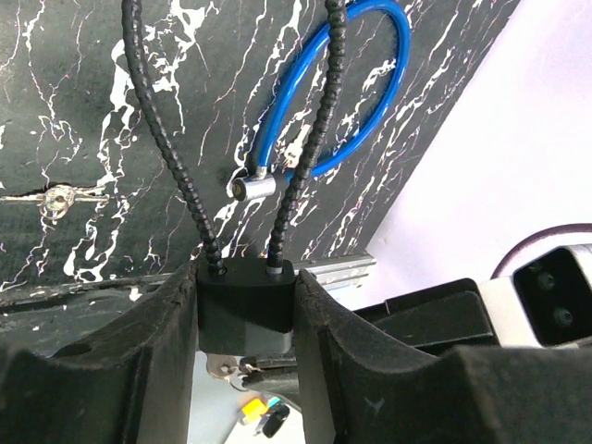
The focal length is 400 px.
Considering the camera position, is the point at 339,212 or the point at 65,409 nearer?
the point at 65,409

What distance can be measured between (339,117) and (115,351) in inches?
16.99

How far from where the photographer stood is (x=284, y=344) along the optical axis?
0.14 meters

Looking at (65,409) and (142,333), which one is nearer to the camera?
(65,409)

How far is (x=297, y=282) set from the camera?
12.4 centimetres

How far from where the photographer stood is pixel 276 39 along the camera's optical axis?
1.111ft

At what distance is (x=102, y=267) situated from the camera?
0.35 meters

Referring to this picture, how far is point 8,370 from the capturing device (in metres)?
0.03

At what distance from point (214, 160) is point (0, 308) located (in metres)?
0.22

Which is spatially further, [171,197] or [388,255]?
[388,255]

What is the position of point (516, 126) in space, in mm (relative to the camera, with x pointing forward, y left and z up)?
(644, -333, 145)

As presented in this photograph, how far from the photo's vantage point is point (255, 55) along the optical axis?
0.33 m

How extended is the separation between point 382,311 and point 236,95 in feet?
0.72

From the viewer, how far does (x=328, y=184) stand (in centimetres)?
53.4

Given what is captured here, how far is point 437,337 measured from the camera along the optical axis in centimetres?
20.5

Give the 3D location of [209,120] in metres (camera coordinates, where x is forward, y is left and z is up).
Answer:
(0.339, 0.075, 0.087)

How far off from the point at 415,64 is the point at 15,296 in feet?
1.64
